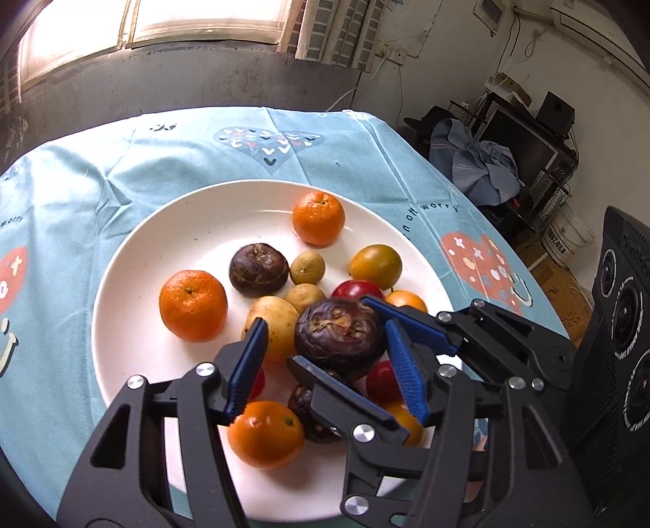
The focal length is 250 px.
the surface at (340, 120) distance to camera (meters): 0.454
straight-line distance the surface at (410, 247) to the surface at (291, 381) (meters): 0.150
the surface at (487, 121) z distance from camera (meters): 1.027
